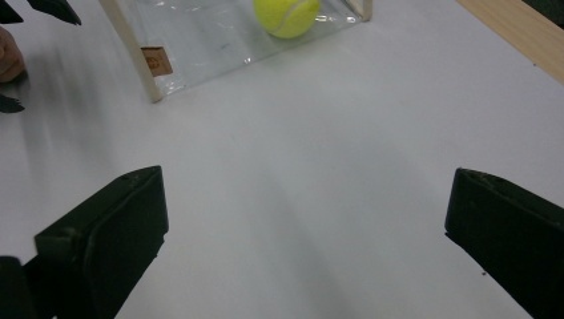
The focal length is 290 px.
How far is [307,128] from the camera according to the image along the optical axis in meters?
0.259

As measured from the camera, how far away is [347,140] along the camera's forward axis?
252 millimetres

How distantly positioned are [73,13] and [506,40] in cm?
42.6

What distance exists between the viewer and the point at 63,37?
1.054 ft

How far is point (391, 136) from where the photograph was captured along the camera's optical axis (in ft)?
0.828

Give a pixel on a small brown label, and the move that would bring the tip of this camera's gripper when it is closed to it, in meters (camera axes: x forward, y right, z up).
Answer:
[153,61], offset (0.130, -0.117, 0.089)

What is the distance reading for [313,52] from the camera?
0.300m

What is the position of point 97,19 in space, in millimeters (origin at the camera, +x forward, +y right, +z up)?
(334, -214, 163)

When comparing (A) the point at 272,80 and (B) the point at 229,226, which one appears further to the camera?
(A) the point at 272,80

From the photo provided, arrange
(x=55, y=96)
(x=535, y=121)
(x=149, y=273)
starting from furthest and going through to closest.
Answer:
1. (x=55, y=96)
2. (x=535, y=121)
3. (x=149, y=273)

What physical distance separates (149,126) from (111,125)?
0.121ft

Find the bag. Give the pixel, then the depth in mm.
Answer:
(200, 45), 310 mm

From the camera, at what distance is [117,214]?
6.3cm

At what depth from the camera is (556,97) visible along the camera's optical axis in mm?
265

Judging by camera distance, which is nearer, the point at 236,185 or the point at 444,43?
the point at 236,185

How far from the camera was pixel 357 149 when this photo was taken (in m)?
0.248

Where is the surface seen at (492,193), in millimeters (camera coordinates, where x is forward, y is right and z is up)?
(73, 54, -9)

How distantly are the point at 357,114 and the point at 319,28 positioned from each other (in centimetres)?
11.9

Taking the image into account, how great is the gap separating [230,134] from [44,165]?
0.163m
